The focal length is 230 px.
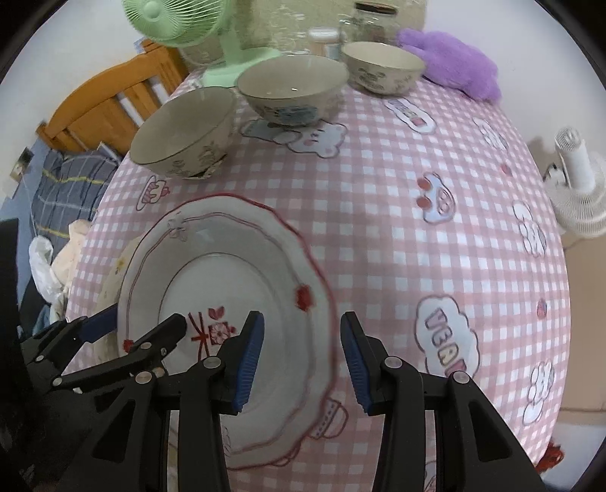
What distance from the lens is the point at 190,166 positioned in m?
0.193

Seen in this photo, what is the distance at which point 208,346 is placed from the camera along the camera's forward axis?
142 millimetres

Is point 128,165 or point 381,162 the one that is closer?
point 381,162

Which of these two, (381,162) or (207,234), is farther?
(381,162)

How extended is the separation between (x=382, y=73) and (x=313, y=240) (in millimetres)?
236

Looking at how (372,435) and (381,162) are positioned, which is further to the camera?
(381,162)

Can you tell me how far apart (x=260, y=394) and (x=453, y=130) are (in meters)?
0.382

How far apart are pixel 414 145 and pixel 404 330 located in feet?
0.705

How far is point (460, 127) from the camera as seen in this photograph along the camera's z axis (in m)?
0.247

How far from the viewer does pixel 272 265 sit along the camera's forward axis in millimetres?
136

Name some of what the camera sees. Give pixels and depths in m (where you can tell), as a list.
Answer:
- white fan (578, 182)
- pink checked cloth (397, 212): 0.208 m
- purple plush (455, 60)
- green fan (227, 49)

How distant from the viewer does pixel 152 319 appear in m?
0.151

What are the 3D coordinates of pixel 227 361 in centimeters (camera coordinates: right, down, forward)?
(-2.8, 3.9, 7.9)

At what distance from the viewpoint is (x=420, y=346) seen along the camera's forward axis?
0.547ft

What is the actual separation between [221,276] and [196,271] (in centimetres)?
2.1

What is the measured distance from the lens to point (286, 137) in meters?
0.252

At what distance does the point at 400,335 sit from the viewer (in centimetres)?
17.2

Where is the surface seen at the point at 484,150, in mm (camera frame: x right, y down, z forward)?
(264, -157, 231)
